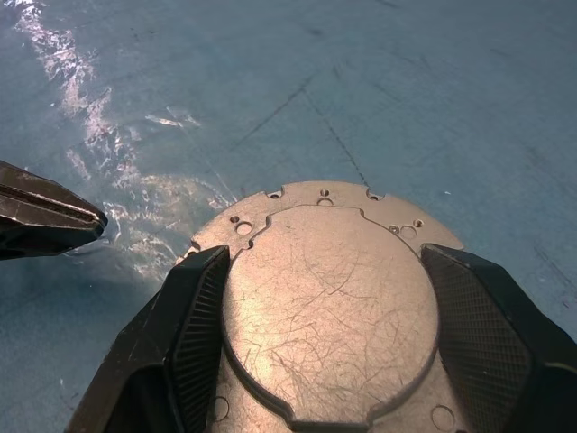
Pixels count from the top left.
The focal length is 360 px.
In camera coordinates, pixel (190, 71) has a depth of 21.8 cm.
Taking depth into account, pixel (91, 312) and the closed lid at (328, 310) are 10.5 cm apart.
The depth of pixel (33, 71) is 21.7 cm.
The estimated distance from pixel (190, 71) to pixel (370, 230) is 16.9 cm.
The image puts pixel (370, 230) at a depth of 10.3 cm.
